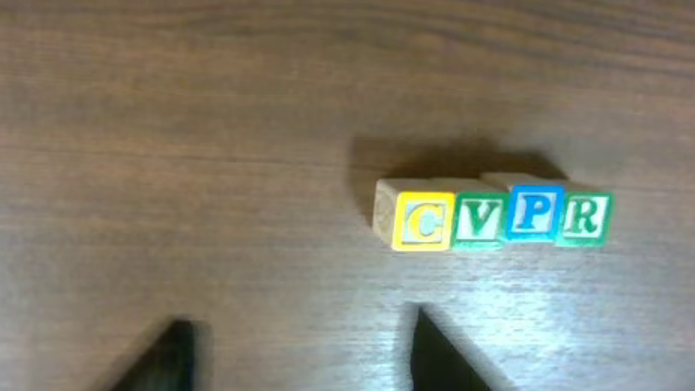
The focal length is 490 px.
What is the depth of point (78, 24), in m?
0.225
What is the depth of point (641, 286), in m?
0.307
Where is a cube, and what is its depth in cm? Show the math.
Position in the image: (412, 202)
Edge pixels: (373, 212), (451, 218)
Size in pixels = sqrt((451 - 373)**2 + (218 - 212)**2) = 78 px
Actual size ~ 4.0 cm
Depth = focal length * actual size / size in pixels = 490 * 4.0 / 78 = 25.1 cm
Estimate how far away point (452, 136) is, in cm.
26.6
